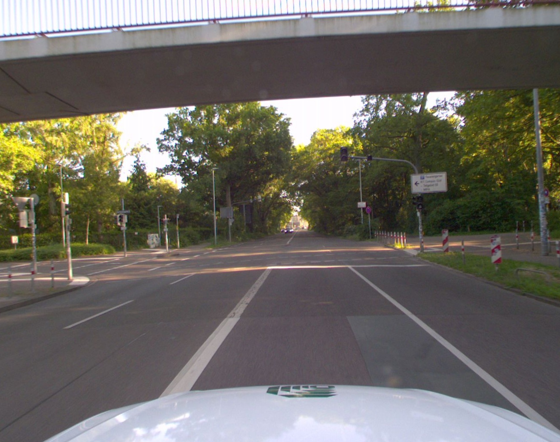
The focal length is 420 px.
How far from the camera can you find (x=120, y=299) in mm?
10710

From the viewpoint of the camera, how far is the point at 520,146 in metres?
24.8

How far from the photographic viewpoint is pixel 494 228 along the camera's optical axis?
37362mm

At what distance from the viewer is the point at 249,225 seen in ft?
249

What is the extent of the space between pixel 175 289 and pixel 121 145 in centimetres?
3879

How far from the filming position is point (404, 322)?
6455 millimetres

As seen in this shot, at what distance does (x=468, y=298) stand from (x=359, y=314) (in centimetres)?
294

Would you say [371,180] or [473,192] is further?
[371,180]

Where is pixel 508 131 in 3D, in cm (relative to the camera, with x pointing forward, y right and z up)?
(2234, 1253, 481)

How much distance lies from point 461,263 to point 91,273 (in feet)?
56.4

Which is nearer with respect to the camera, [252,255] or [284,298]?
[284,298]

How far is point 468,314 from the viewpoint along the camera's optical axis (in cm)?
689

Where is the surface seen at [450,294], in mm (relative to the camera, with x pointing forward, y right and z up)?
(9103, 3802, -1604)

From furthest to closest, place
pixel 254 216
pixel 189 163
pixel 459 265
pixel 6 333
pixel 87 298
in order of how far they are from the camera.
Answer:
pixel 254 216, pixel 189 163, pixel 459 265, pixel 87 298, pixel 6 333

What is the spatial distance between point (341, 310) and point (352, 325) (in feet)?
3.75

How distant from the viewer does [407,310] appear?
7.34 meters

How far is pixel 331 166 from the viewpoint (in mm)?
65354

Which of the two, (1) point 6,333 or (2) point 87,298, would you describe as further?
(2) point 87,298

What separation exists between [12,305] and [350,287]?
28.2 feet

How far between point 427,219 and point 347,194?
1469cm

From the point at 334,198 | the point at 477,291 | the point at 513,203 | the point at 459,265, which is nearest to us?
the point at 477,291

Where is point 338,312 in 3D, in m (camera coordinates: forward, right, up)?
(7.32, 1.05, -1.60)

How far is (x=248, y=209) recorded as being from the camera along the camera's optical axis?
69.9 metres
